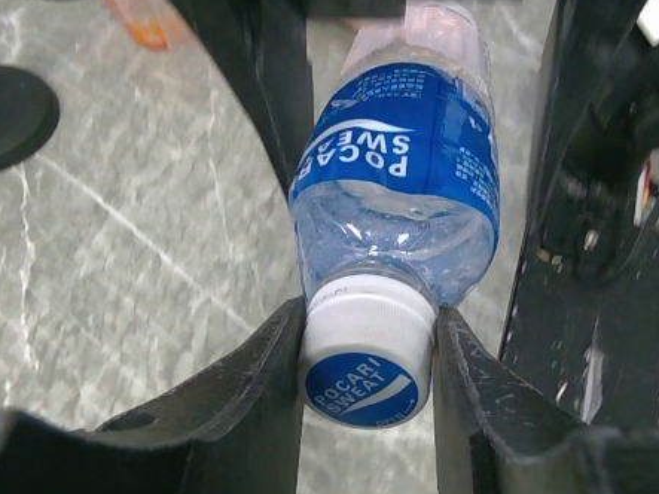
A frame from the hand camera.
<question>Which of the bottle at (x=394, y=191) or the white cap at (x=368, y=332) would throw a shadow covering more area if both stood equally far from a single light?</question>
<answer>the bottle</answer>
<question>Is it false that the bottle at (x=394, y=191) is smaller than the white cap at (x=368, y=332) in real life?</question>
<answer>yes</answer>
<question>Cutting away the image from the top down, is the white cap at (x=368, y=332) gone before the bottle at (x=394, y=191)?</question>
<answer>no</answer>
